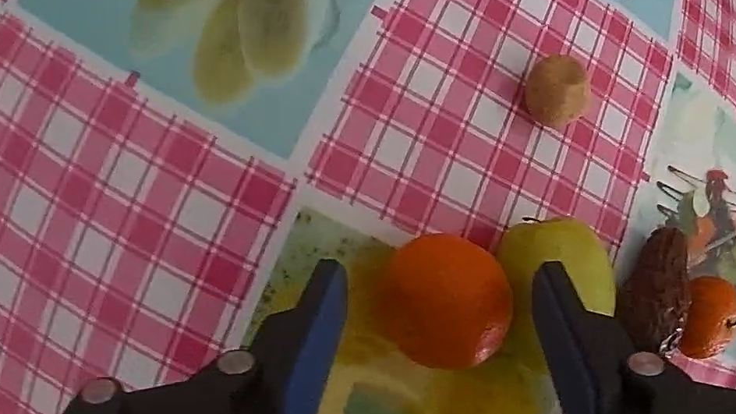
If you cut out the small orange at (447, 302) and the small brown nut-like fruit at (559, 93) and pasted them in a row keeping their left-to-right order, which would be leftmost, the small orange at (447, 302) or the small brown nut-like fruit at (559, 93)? the small orange
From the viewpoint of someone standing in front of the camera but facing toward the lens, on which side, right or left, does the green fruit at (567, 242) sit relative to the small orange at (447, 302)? left
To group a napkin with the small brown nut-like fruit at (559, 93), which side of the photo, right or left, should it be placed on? right
